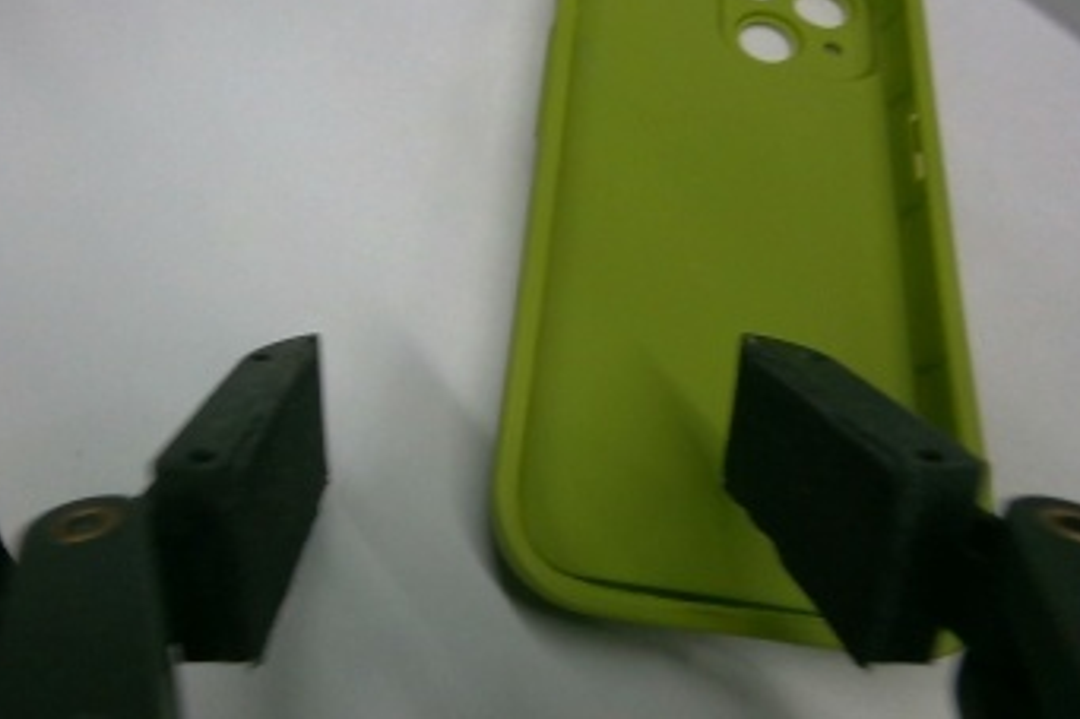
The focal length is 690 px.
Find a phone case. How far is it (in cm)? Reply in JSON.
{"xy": [730, 277], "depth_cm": 13.4}
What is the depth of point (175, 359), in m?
0.12
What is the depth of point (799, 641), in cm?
10.2
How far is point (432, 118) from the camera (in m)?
0.14
